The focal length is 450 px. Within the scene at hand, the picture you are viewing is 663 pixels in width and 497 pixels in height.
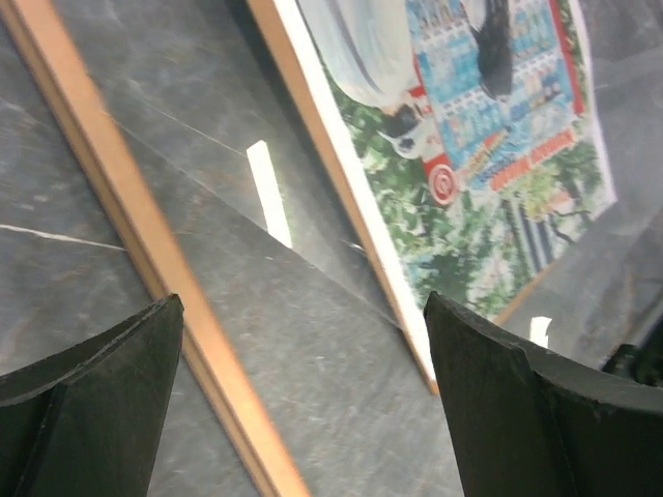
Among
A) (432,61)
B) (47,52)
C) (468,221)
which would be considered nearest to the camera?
(47,52)

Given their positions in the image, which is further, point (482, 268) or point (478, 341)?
point (482, 268)

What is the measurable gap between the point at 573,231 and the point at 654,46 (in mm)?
321

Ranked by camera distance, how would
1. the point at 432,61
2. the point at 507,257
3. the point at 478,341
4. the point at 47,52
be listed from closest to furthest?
the point at 478,341
the point at 47,52
the point at 432,61
the point at 507,257

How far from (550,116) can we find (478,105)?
91mm

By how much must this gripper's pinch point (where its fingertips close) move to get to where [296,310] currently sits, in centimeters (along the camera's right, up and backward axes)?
(-1.3, -1.9, -12.6)

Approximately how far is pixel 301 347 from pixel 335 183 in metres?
0.101

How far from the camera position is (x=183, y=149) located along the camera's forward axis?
0.809ft

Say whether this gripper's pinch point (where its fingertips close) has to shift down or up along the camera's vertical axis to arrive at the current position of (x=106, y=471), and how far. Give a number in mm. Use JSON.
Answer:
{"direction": "down", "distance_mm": 27}

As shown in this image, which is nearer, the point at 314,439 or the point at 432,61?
the point at 314,439

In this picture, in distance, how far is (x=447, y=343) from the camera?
0.130 m

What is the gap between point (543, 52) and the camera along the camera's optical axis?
0.381m

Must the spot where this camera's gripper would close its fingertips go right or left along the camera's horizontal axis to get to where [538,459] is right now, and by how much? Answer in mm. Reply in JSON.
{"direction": "right", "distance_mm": 45}

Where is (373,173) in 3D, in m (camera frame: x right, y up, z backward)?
(0.026, 0.047, -0.286)

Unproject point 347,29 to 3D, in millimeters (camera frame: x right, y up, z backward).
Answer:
(9, 132, -271)

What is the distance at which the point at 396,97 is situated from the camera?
0.966 ft

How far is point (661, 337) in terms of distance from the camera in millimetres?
487

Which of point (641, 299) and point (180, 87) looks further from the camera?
point (641, 299)

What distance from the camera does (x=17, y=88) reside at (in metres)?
0.207

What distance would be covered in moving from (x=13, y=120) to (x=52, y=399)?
0.625 ft

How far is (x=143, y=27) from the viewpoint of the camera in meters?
0.240

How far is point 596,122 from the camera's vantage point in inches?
17.04

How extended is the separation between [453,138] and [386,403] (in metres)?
0.192

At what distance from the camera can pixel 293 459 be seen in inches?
10.40

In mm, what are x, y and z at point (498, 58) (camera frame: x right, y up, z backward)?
(129, 147, -352)

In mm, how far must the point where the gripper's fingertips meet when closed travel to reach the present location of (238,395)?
110

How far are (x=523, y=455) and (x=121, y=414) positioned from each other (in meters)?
0.084
